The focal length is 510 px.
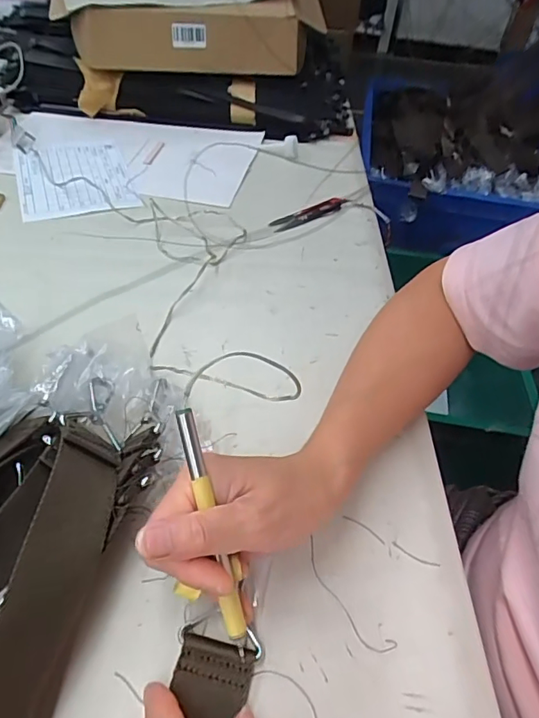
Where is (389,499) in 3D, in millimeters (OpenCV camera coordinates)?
(83, 98, 356)

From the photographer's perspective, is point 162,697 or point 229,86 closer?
point 162,697

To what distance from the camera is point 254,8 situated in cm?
84.6

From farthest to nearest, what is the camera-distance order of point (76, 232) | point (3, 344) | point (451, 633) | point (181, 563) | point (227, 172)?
point (227, 172)
point (76, 232)
point (3, 344)
point (451, 633)
point (181, 563)

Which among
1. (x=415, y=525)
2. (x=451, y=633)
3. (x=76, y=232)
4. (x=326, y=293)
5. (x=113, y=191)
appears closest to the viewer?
(x=451, y=633)

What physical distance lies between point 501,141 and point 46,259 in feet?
4.406

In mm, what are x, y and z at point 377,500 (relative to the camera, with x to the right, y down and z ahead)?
(75, 98, 356)

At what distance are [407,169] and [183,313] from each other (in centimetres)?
108.9

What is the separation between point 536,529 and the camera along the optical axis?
340mm

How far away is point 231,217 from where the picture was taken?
2.114 feet

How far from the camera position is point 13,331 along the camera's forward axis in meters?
0.383

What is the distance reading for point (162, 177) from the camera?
2.341 ft

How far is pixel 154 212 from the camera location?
612mm

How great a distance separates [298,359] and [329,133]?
57.0 centimetres

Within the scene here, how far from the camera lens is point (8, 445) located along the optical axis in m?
0.328

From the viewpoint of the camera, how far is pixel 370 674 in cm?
27.9

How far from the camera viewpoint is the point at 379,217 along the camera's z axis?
0.680 meters

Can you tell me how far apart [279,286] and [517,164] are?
1228 mm

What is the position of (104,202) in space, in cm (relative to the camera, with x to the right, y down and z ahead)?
(-20.5, -19.5, 63.7)

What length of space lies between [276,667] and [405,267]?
3.951 ft

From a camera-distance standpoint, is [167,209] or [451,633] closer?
[451,633]

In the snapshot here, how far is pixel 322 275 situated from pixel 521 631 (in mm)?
367

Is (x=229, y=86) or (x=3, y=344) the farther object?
(x=229, y=86)
